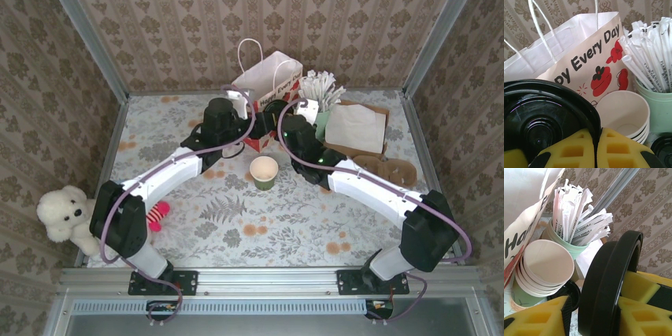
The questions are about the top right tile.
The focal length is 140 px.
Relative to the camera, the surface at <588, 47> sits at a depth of 19.2 cm.
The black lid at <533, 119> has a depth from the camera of 9.4 cm.
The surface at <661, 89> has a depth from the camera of 23.4 cm.
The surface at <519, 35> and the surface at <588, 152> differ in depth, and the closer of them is the surface at <588, 152>.
